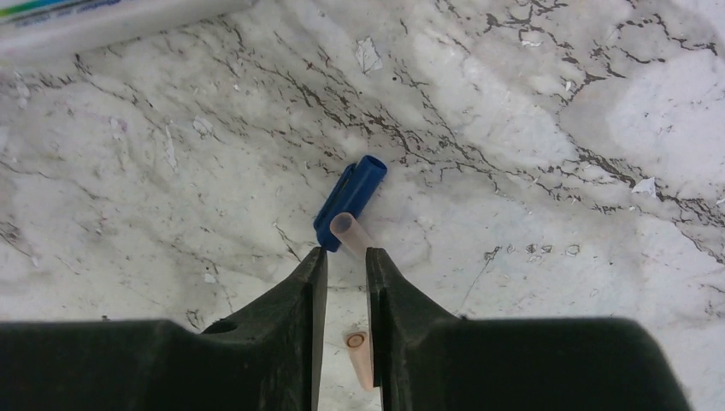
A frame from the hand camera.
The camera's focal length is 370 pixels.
Query: From this vantage point, how far off is the spot at x=281, y=309?
1. 51 millimetres
2. 84 millimetres
Result: 2
Query: What is the depth value of the spot at x=660, y=208?
1. 153 millimetres
2. 298 millimetres
Result: 1
Query: Roughly how far is the spot at x=590, y=158 from the spot at x=281, y=309 in the actual scene?
1. 418 millimetres
2. 749 millimetres
3. 233 millimetres
4. 130 millimetres
Result: 4
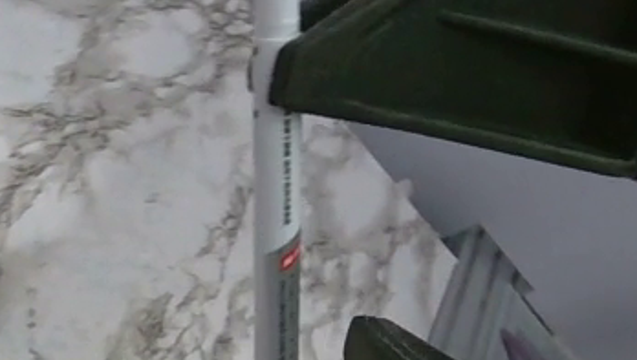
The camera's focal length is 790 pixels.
Query: From this vantage point, how far off is the spot at x=213, y=280?
1. 118 millimetres
2. 250 millimetres
3. 533 millimetres
Result: 3
Query: What is the depth value of the spot at x=623, y=231?
1. 5293 millimetres
2. 2795 millimetres
3. 1476 millimetres
4. 780 millimetres
Result: 4
Query: Roughly how far is the spot at x=174, y=55 from the spot at x=623, y=231 in the actual scene?
1. 895 millimetres
2. 441 millimetres
Result: 2
